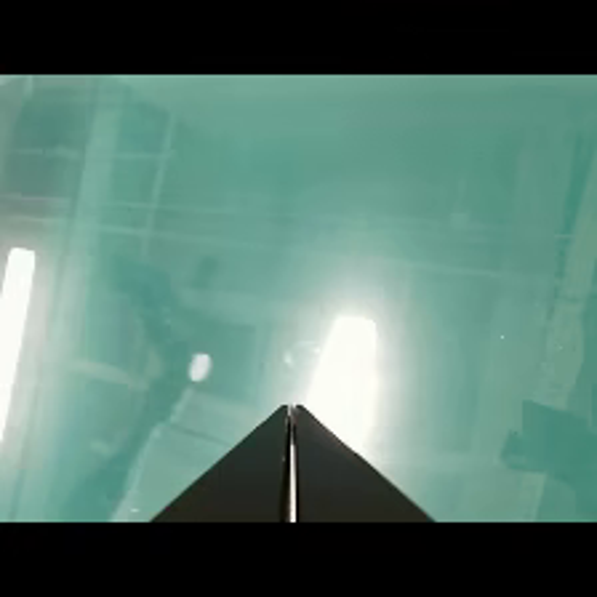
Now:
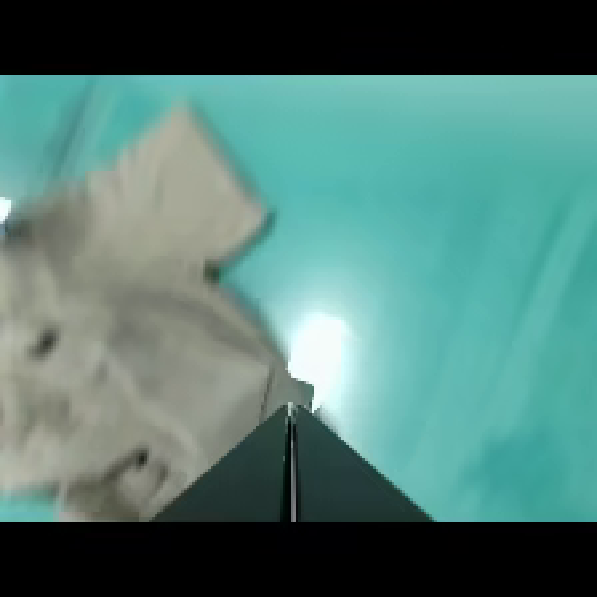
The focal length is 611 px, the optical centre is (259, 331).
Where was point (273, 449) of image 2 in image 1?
on the gripper
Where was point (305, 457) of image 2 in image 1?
on the gripper
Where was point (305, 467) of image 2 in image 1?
on the gripper
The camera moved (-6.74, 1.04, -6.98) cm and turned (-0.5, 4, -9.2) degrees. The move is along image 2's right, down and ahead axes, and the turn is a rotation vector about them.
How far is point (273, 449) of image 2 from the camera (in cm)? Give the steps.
In image 1: it moves with the camera, so can't triangulate
Estimated depth ≈ 13.6 cm
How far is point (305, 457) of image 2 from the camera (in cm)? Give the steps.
In image 1: it moves with the camera, so can't triangulate
Estimated depth ≈ 13.2 cm
